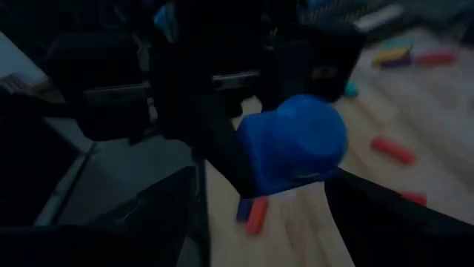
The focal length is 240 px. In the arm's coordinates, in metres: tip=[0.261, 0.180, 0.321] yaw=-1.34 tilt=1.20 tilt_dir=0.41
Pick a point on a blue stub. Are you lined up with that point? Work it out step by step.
Blue stub: pixel (292, 136)
Going straight down, the gripper lands at: (262, 175)
Error right in the image ≈ 0.020 m
Error up in the image ≈ -0.008 m (measured parallel to the ground, though from here the point appears above the landing spot)
Image right, in the arm's axes = (cos(yaw), sin(yaw)) = (cos(-1.34), sin(-1.34)) = (0.229, -0.973)
Image up, in the arm's axes = (-sin(yaw), cos(yaw)) = (0.973, 0.229)
Move = error right × image right + error up × image up = 0.020 × (0.229, -0.973) + (-0.008) × (0.973, 0.229) = (-0.003, -0.021) m
Goal = tip + move = (0.261, 0.180) + (-0.003, -0.021) = (0.258, 0.159) m
Distance to move = √((-0.003)² + (-0.021)²) = 0.021 m
Lined up (within 0.02 m)? 0.021 ≥ 0.02, so no
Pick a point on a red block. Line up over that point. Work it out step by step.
Red block: pixel (255, 221)
Going straight down, the gripper lands at: (262, 175)
Error right in the image ≈ -0.120 m
Error up in the image ≈ 0.149 m (measured parallel to the ground, though from here the point appears below the landing spot)
Image right, in the arm's axes = (cos(yaw), sin(yaw)) = (cos(-1.34), sin(-1.34)) = (0.229, -0.973)
Image up, in the arm's axes = (-sin(yaw), cos(yaw)) = (0.973, 0.229)
Move = error right × image right + error up × image up = -0.120 × (0.229, -0.973) + 0.149 × (0.973, 0.229) = (0.117, 0.151) m
Goal = tip + move = (0.261, 0.180) + (0.117, 0.151) = (0.378, 0.331) m
Distance to move = √(0.117² + 0.151²) = 0.191 m
Lined up to begin with (within 0.02 m)? 0.191 ≥ 0.02, so no
